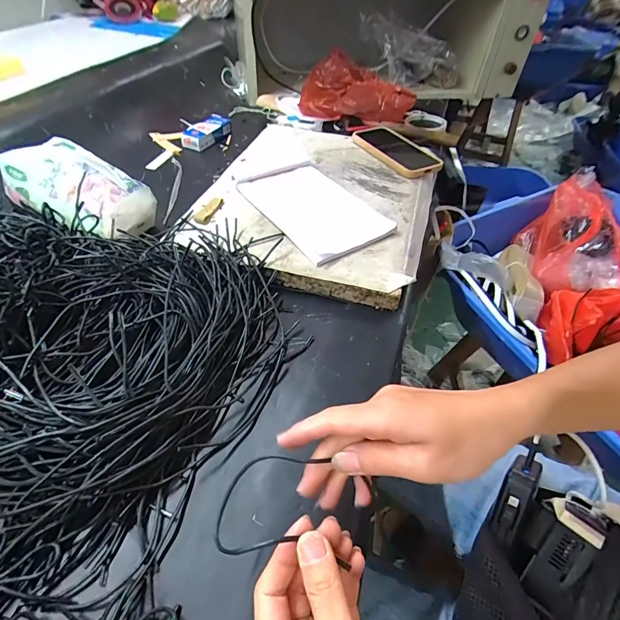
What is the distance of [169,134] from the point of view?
2.356ft

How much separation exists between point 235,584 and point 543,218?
804mm

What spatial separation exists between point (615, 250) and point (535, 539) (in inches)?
25.14

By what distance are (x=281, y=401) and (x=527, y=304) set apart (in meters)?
0.50

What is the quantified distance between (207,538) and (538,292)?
64.8 centimetres

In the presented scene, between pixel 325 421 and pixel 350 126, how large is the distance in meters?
0.65

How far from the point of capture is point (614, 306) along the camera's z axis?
0.65m

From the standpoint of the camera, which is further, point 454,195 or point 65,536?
point 454,195

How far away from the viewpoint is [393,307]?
42.7cm

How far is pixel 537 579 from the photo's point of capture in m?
0.31

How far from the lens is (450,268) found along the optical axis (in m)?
0.64

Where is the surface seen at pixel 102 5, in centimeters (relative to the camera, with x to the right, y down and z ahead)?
(-59.8, -87.7, 109.0)

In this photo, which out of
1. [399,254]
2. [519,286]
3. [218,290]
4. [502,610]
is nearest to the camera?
[502,610]

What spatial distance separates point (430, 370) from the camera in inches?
47.58

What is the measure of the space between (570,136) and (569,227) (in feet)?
6.54

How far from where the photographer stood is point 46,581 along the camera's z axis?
24.7cm

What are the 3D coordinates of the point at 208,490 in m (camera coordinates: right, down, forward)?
(-0.079, 0.140, 0.294)

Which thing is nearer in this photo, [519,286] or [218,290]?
[218,290]

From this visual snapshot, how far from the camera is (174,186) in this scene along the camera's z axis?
60.7 centimetres

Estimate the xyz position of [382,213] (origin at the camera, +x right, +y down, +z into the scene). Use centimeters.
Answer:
(10.1, -13.4, 52.4)

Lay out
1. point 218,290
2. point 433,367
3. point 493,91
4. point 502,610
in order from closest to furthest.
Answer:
1. point 502,610
2. point 218,290
3. point 493,91
4. point 433,367

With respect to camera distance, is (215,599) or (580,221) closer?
(215,599)

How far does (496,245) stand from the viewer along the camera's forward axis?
2.651 ft
